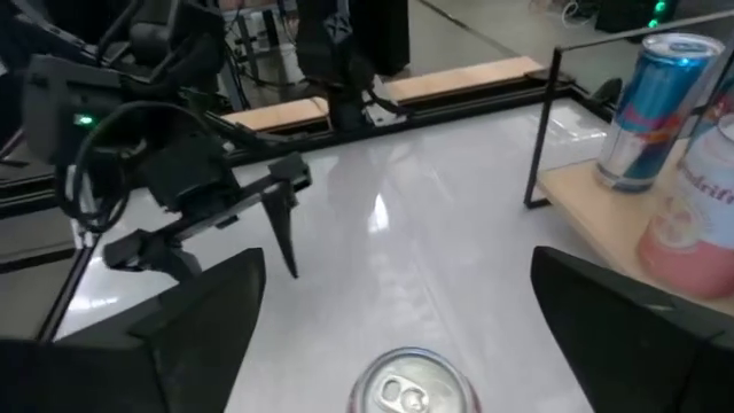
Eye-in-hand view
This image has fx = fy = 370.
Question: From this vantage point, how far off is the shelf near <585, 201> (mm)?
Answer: 360

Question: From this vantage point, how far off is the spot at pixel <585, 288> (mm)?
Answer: 85

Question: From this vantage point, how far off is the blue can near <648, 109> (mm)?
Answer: 310

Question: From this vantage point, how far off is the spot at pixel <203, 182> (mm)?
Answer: 264

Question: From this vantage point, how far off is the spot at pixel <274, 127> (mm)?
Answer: 604

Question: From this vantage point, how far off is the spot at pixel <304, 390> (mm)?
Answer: 297

